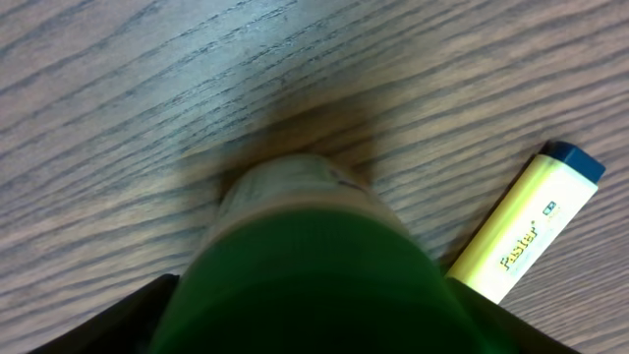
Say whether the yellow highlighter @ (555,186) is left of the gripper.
no
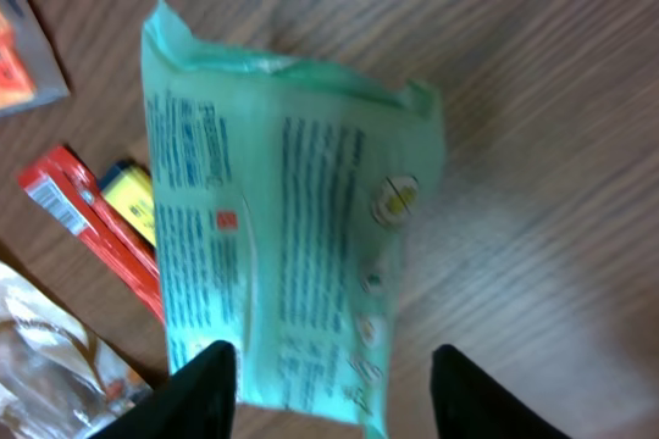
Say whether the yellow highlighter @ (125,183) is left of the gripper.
yes
